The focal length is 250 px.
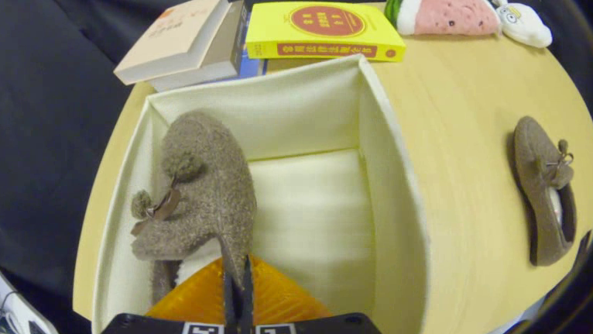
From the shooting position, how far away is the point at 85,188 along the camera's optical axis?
0.60m

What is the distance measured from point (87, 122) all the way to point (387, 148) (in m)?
0.85

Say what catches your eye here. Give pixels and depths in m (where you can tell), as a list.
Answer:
- wooden table [473,119]
- open box [395,189]: 0.151 m
- books [322,31]: 0.355 m

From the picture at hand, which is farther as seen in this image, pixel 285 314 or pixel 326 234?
pixel 326 234

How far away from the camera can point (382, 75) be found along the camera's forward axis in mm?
369

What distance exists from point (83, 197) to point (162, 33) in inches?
25.85

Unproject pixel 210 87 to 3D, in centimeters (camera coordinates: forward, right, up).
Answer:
(17.6, -6.5, 7.0)

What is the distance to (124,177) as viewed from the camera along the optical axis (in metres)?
0.15

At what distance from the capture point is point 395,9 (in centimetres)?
36.3

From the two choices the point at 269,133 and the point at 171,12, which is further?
the point at 171,12

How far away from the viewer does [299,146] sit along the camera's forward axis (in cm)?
26.8

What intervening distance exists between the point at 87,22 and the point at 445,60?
1.02 m

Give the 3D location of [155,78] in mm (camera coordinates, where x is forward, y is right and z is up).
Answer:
(342, -230, 168)

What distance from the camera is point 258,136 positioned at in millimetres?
241

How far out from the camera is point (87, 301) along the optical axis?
8.31 inches

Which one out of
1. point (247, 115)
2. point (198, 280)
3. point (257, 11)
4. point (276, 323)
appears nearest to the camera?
point (276, 323)

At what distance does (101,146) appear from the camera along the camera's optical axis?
2.139 feet

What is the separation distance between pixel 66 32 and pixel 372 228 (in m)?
0.98
